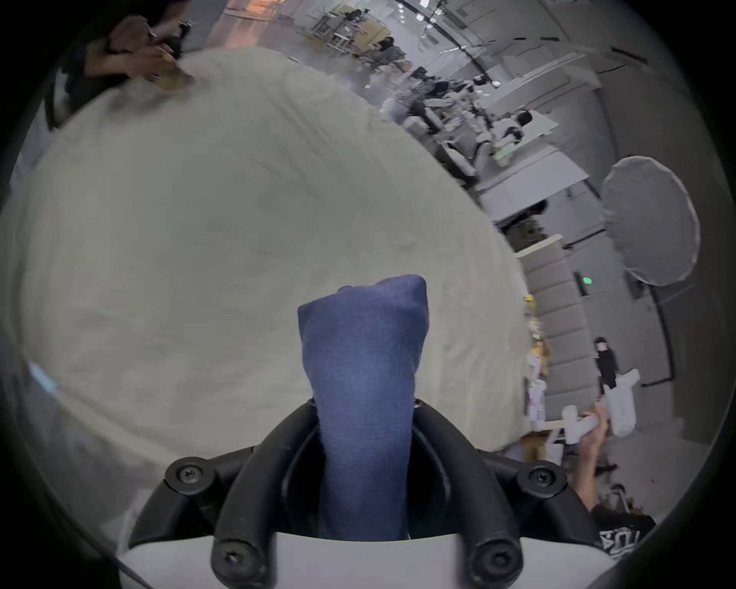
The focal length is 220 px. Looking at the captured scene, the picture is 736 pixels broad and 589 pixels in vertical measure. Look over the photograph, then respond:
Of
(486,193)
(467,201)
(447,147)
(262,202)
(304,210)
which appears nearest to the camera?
(262,202)

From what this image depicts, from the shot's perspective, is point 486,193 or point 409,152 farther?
point 486,193

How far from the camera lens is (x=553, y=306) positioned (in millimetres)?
1035

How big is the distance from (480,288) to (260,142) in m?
0.650

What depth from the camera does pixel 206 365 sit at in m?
0.158

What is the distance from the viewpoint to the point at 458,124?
10.134 ft

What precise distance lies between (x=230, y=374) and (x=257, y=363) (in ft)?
0.095

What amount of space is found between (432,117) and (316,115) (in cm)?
371.5

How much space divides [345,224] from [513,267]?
45.09 inches

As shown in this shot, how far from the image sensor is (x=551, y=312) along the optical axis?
1.036 meters

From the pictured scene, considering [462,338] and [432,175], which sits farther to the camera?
[432,175]

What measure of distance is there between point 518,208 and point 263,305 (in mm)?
3314

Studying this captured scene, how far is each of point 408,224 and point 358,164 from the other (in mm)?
172

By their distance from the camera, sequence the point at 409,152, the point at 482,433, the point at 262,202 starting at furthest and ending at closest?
the point at 409,152 > the point at 482,433 > the point at 262,202

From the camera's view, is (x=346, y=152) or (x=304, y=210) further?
(x=346, y=152)

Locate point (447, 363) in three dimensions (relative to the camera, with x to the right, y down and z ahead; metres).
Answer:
(0.147, 0.126, 0.375)

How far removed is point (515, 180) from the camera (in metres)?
2.628

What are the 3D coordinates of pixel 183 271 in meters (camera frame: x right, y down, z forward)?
(-0.185, -0.024, 0.167)

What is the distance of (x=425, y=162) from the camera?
729 mm

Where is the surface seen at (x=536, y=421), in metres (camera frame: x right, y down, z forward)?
(0.756, 0.566, 0.681)

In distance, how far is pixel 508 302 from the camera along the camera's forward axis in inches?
30.24

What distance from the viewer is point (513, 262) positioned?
110.2 cm

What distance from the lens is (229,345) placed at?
0.586 feet
